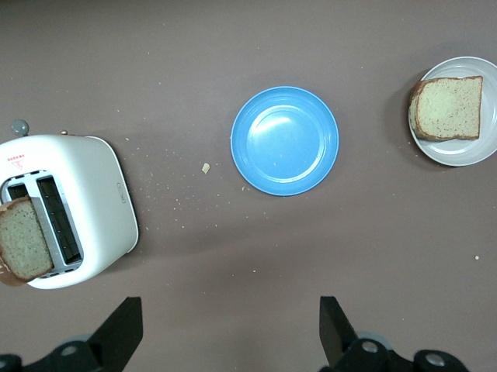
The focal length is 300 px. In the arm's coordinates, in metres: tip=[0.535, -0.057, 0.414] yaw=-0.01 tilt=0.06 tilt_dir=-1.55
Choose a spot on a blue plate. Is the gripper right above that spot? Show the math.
Blue plate: at (285, 129)
Going straight down, the gripper lands at: (245, 190)
Gap right in the image: about 0.077 m
Gap up in the image: about 0.113 m
Image right, in the arm's axes = (cos(yaw), sin(yaw)) = (cos(-0.01), sin(-0.01)) = (1.000, -0.010)
Image up, in the arm's axes = (-sin(yaw), cos(yaw)) = (0.010, 1.000)
Move = gap right * image right + gap up * image up = 0.077 * (1.000, -0.010) + 0.113 * (0.010, 1.000) = (0.078, 0.112) m
Target = tip + move = (0.535, -0.057) + (0.078, 0.112) = (0.613, 0.055) m
Length of the move = sqrt(0.078^2 + 0.112^2) = 0.136 m
Lined up (within 0.02 m)? 0.136 >= 0.02, so no
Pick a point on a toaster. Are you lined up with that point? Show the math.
Toaster: at (71, 177)
Going straight down, the gripper lands at: (245, 190)
Gap right in the image: about -0.239 m
Gap up in the image: about 0.045 m
Image right, in the arm's axes = (cos(yaw), sin(yaw)) = (cos(-0.01), sin(-0.01)) = (1.000, -0.010)
Image up, in the arm's axes = (-sin(yaw), cos(yaw)) = (0.010, 1.000)
Move = gap right * image right + gap up * image up = -0.239 * (1.000, -0.010) + 0.045 * (0.010, 1.000) = (-0.239, 0.047) m
Target = tip + move = (0.535, -0.057) + (-0.239, 0.047) = (0.296, -0.010) m
Length of the move = sqrt((-0.239)^2 + 0.047^2) = 0.244 m
Lined up (within 0.02 m)? 0.244 >= 0.02, so no
